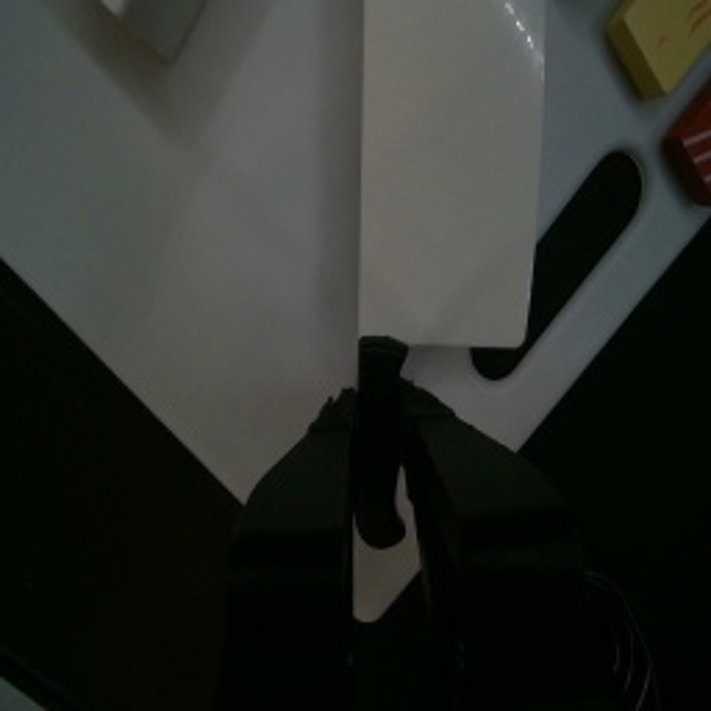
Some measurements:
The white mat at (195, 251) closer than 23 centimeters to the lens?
Yes

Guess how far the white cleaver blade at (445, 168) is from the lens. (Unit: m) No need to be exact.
0.13 meters

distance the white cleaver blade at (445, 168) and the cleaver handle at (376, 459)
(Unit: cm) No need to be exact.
7 centimeters

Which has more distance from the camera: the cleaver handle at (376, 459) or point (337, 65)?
Point (337, 65)

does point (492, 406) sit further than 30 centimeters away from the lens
No

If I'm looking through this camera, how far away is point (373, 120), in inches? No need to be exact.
5 inches

